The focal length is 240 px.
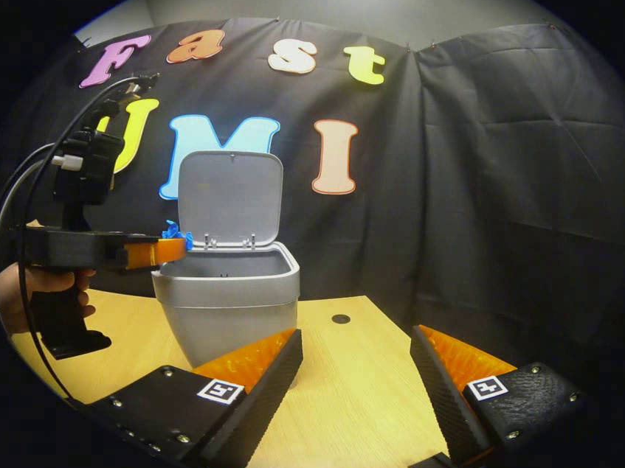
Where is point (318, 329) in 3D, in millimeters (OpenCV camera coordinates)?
(7, 312, 633)

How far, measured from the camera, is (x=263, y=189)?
0.443 metres

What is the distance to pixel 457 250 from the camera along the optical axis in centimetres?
73.2

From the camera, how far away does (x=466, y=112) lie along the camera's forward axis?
0.637 m

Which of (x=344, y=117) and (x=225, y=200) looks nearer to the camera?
(x=225, y=200)

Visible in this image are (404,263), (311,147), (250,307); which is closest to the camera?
(250,307)

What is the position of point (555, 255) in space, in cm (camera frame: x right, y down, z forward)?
(72.6, 8.3, 42.1)

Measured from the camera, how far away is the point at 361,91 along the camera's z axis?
746 mm

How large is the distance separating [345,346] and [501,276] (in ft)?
1.879

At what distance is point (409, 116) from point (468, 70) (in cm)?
38.6

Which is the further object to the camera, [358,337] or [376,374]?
[358,337]

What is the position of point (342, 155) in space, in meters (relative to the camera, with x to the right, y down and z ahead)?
(0.095, -0.311, 0.772)

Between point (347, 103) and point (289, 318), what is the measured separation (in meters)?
0.816

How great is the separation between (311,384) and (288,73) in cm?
103.3

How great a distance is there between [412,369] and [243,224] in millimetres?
515

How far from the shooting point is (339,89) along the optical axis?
28.28 inches

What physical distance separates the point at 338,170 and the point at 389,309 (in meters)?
0.682

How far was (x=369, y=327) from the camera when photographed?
0.630 meters

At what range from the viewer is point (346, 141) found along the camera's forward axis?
767 mm

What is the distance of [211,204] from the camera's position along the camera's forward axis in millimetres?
418

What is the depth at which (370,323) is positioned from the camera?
0.659 metres

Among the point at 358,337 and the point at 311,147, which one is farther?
the point at 311,147

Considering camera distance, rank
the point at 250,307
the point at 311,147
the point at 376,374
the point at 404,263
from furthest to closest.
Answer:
the point at 404,263, the point at 311,147, the point at 376,374, the point at 250,307
